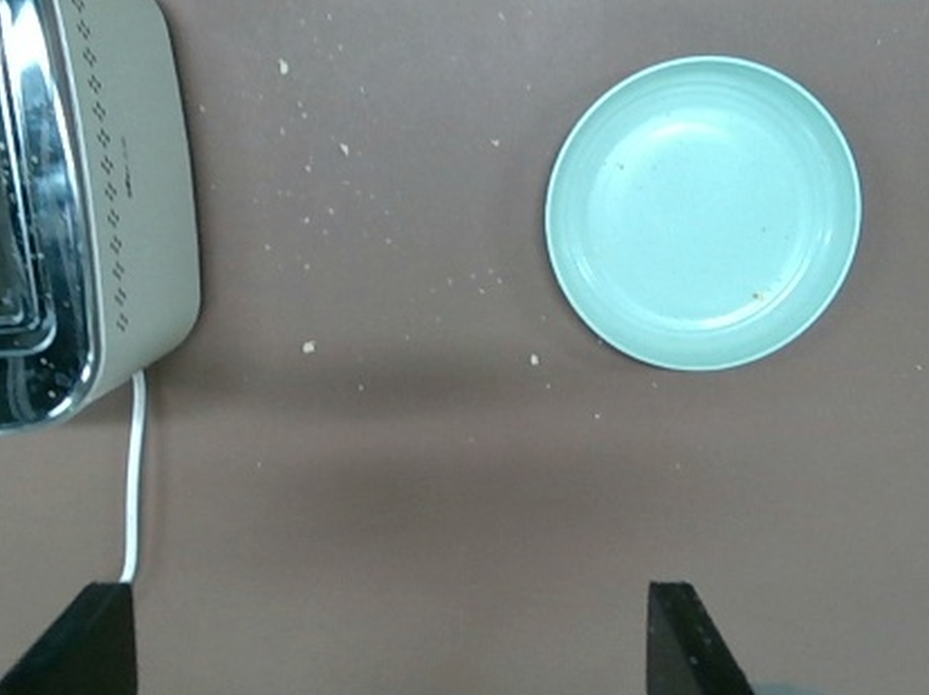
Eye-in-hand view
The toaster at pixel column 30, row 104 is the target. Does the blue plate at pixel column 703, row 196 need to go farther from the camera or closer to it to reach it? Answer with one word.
Closer.

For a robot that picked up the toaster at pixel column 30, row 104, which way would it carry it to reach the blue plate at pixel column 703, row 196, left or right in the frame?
Right.

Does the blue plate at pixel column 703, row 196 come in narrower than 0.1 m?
No.

